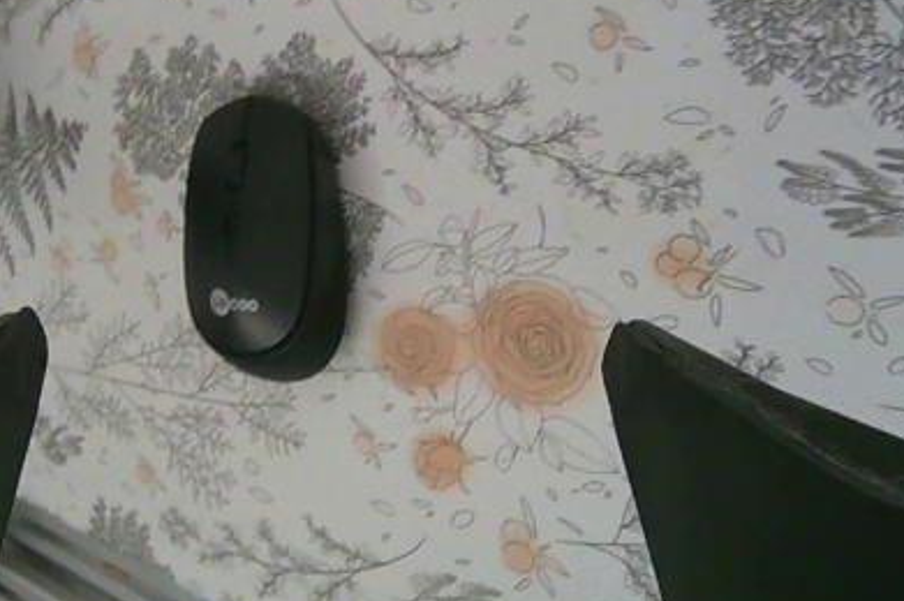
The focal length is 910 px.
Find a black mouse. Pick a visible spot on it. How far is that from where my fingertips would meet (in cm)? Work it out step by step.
Where the fingertips would meet: at (319, 337), depth ≈ 14.9 cm
Black mouse: at (267, 225), depth ≈ 29.4 cm
Forward = object depth - fingertip depth = 29.4 - 14.9 = 14.5 cm
Right of the fingertips ≈ -1.9 cm
Down from the fingertips ≈ -1.8 cm
Distance = sqrt(forward^2 + right^2 + down^2) = sqrt(14.5^2 + (-1.9)^2 + (-1.8)^2) = 14.7 cm
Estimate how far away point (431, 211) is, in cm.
28.9
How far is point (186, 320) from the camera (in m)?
0.359
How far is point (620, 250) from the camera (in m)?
0.257
